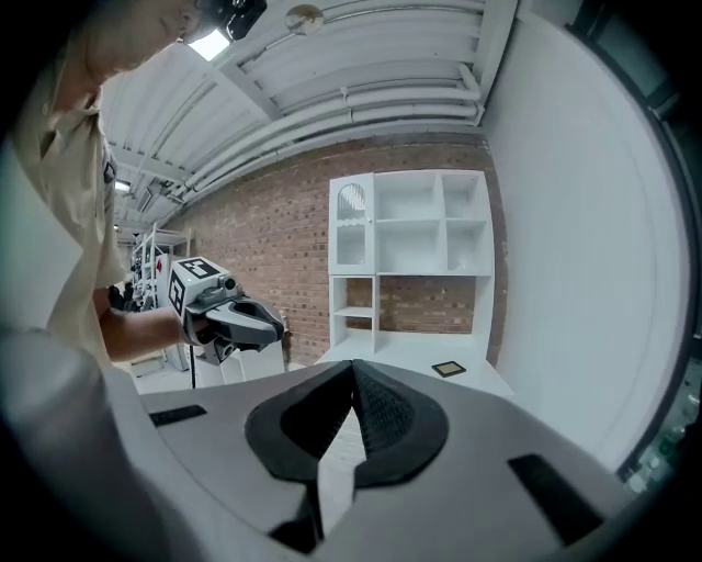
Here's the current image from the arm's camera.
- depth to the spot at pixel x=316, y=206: 56.5 inches.
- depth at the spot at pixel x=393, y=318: 50.6 inches.
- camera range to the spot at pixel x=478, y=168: 41.0 inches.
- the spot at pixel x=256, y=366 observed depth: 44.2 inches.
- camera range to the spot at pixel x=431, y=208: 43.0 inches.
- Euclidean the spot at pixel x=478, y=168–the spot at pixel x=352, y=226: 48.4 inches.
